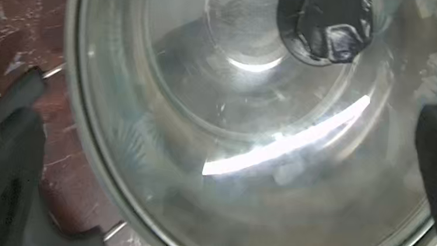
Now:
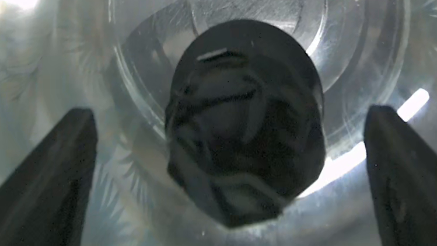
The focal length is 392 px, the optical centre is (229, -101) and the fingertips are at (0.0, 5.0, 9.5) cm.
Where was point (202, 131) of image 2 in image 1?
[324, 3]
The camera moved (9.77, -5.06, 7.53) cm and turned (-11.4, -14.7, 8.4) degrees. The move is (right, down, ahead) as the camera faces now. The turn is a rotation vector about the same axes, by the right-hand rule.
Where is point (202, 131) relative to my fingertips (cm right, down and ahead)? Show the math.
Same point in image 1: (324, 3)
Lens distortion: small
Without the rotation = (324, 3) rotated by (11.4, 14.7, -8.4) degrees = (445, -95)
Parallax in x = 445 - 202 = 243 px
Pixels from centre = 445 - 229 = 216 px
Depth = (focal length * move right - pixels from centre * move ahead) / parallax = (392 * 9.77 - 216 * 7.53) / 243 = (3829.84 - 1626.48) / 243 = 2203.36 / 243 = 9.1 cm
Right of the camera: about -0.6 cm
Down from the camera: about 5.0 cm
Offset = (right, down, depth) - fingertips = (-0.6, 5.0, 9.1) - (0.0, 5.0, 9.5) = (-0.6, 0.0, -0.4) cm
Would closing now pinch that exact spot? yes
